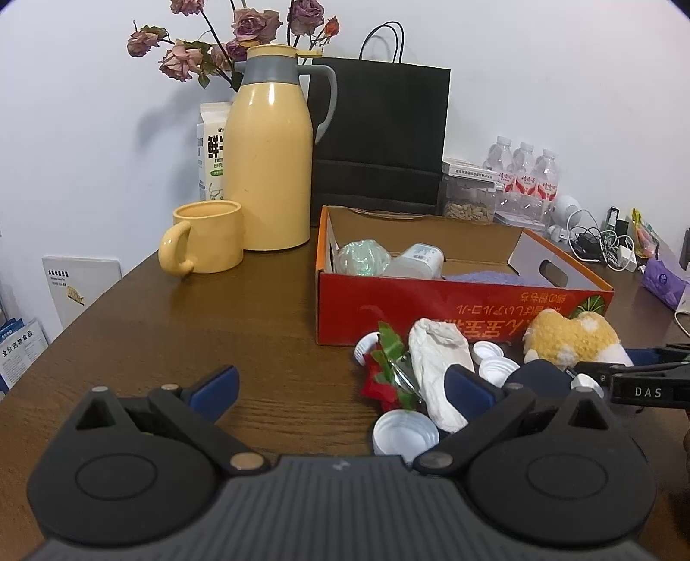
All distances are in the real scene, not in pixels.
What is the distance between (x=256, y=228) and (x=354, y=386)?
298mm

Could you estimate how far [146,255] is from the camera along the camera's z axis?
77.5 centimetres

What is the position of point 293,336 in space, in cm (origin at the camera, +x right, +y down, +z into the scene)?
(-4.5, 4.5, 29.4)

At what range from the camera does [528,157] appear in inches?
23.95

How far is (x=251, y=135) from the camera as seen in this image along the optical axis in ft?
1.30

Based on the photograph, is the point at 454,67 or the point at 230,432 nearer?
the point at 230,432

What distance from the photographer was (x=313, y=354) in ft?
0.89

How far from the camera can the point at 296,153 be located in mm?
433

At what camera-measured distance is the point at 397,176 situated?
0.56 m

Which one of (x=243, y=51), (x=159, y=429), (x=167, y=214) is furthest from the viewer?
(x=167, y=214)

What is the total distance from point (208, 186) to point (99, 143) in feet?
1.63

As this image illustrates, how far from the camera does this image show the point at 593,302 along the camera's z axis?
0.27 metres

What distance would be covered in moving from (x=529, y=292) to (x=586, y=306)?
0.09 metres

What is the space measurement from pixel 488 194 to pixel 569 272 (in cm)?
25.0

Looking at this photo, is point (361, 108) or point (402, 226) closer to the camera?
point (402, 226)

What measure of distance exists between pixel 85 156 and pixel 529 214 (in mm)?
1182

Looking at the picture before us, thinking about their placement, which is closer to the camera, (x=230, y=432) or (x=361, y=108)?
(x=230, y=432)

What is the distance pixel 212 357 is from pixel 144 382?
2.55 inches

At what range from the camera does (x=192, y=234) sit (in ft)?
1.20

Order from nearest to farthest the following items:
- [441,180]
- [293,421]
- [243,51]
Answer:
[293,421] < [243,51] < [441,180]

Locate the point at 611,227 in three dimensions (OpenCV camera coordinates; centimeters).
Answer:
(73.1, -16.5, 63.6)

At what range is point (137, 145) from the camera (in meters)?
0.64

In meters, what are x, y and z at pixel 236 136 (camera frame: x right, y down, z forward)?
(-0.149, -0.213, 0.401)
